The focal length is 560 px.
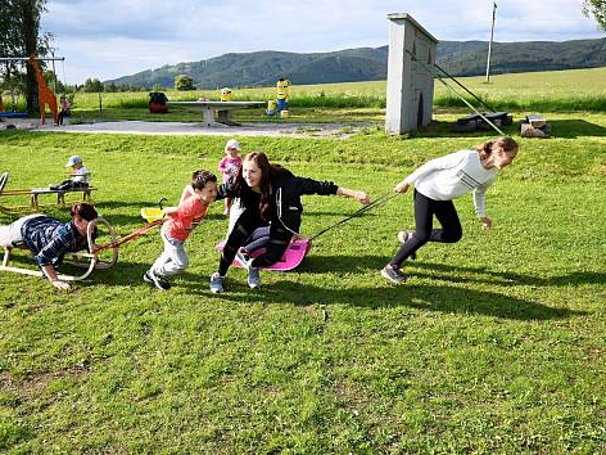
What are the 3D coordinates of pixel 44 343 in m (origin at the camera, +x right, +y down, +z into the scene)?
(-2.23, 1.00, 4.79)

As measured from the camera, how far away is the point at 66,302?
567 centimetres

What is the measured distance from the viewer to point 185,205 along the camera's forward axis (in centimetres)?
574

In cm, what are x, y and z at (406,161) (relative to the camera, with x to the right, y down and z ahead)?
(266, -170, 1460)

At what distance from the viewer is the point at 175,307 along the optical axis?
5554mm

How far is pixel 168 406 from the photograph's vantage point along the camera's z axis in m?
3.87

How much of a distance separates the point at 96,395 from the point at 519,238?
6.17 m

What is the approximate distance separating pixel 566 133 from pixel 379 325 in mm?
15094

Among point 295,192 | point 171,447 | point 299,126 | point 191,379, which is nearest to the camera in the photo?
point 171,447

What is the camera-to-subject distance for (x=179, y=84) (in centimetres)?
7050

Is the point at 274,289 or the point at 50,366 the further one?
the point at 274,289

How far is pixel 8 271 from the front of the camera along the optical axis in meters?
6.46

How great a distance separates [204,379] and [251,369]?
38cm

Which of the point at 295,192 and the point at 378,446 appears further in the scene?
the point at 295,192

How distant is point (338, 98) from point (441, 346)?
29.7m

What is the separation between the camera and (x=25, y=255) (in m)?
7.04

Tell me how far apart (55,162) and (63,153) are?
6.24 ft

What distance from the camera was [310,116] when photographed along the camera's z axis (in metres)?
26.6

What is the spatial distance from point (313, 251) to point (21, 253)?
3.75 metres

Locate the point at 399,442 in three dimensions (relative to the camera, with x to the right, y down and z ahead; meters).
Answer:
(0.60, 1.34, 3.53)

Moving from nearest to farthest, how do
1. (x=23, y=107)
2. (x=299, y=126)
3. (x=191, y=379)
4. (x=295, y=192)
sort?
(x=191, y=379) → (x=295, y=192) → (x=299, y=126) → (x=23, y=107)

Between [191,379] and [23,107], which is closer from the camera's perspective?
[191,379]

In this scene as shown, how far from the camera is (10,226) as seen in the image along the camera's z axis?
638 cm
